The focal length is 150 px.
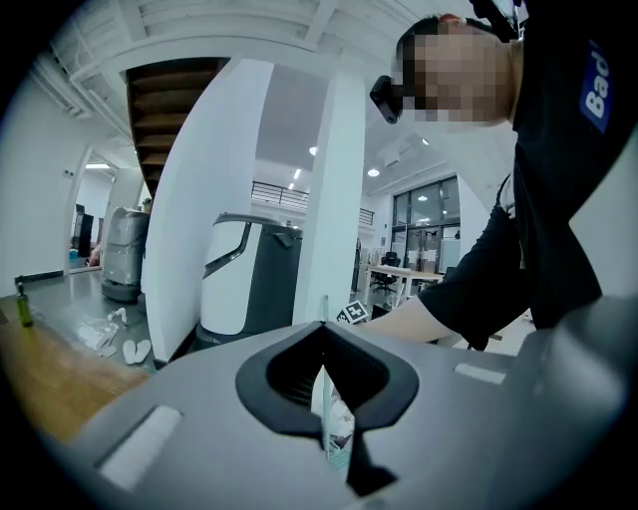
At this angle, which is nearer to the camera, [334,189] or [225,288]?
[334,189]

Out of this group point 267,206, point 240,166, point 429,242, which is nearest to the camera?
point 240,166

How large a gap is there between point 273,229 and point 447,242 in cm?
599.1

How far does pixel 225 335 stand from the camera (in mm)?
818

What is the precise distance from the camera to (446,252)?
14.667 feet

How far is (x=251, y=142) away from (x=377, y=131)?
411.5 centimetres

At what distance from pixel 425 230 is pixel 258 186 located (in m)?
7.18

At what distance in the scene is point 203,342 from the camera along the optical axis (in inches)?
30.40

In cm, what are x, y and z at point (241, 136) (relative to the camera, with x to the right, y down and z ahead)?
(-100.6, -143.1, 151.5)

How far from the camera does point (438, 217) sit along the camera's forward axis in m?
4.81

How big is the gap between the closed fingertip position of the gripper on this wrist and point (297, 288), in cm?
68.9

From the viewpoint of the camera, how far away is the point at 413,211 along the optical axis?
5833 mm

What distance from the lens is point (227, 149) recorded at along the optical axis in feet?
3.99

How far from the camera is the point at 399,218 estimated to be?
646.4 centimetres

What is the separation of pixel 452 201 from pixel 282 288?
6.37m

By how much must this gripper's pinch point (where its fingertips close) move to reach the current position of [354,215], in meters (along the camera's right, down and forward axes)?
(0.146, -0.209, 0.566)

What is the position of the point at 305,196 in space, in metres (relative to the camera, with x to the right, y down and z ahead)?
(-0.711, -2.426, 6.680)

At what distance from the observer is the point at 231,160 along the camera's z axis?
1.44m

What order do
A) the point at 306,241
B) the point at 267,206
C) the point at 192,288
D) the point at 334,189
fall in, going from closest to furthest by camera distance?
the point at 334,189 → the point at 306,241 → the point at 192,288 → the point at 267,206

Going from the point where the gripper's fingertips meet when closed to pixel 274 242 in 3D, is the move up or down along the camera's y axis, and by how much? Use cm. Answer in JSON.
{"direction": "up", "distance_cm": 9.8}

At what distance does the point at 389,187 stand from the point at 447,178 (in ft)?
8.68

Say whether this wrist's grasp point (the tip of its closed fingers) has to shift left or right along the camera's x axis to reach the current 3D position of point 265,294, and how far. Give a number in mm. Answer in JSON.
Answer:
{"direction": "left", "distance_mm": 370}

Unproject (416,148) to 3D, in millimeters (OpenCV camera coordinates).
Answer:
(3419, -3617, 4271)

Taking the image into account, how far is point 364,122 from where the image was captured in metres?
0.70

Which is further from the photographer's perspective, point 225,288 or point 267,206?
point 267,206

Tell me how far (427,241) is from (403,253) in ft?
3.91

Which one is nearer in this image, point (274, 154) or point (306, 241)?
point (306, 241)
